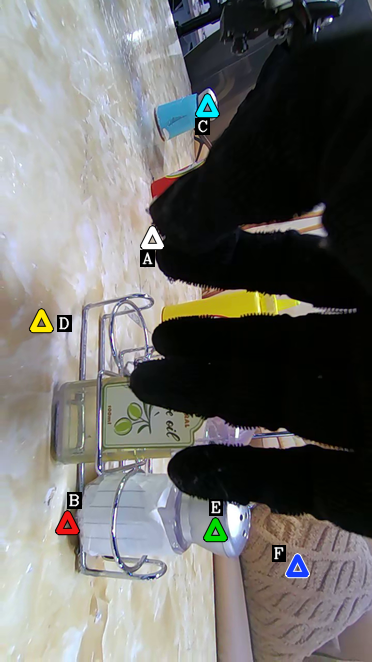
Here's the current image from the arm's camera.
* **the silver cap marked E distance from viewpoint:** 13 cm
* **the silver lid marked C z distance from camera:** 42 cm
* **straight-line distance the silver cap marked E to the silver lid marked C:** 53 cm
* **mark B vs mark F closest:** mark B
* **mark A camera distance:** 36 cm
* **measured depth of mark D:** 16 cm
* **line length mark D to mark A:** 23 cm
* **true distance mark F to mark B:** 33 cm
